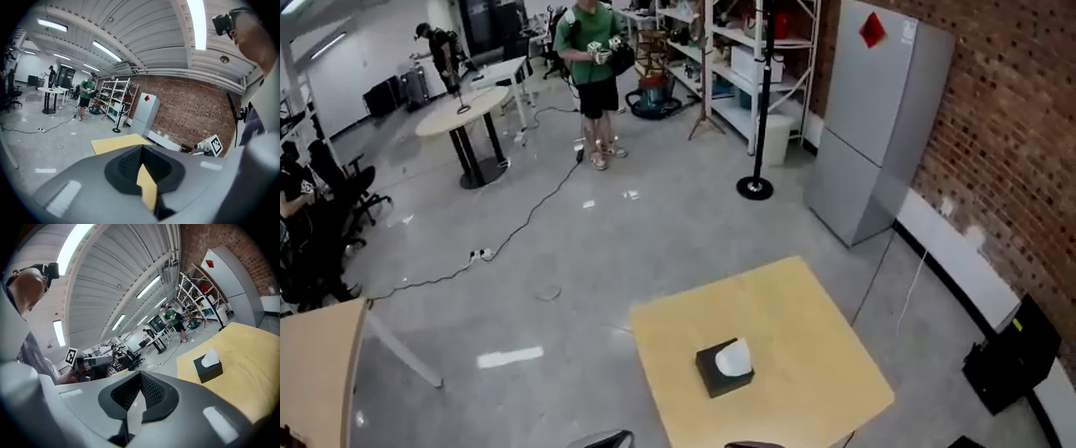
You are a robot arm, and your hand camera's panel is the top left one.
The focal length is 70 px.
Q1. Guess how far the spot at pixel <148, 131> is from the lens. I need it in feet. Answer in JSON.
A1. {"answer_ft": 7.1}

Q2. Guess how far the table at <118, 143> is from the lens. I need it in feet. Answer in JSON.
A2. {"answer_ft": 1.9}

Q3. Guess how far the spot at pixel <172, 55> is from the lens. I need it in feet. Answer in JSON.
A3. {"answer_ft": 4.9}

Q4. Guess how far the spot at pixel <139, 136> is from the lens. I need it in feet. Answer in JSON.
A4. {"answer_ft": 2.9}

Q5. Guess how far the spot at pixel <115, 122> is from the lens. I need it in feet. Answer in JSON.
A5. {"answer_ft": 8.6}

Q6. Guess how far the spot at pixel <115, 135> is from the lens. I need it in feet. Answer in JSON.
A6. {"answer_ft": 6.3}

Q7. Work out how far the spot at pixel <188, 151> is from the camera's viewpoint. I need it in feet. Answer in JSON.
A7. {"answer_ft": 4.2}

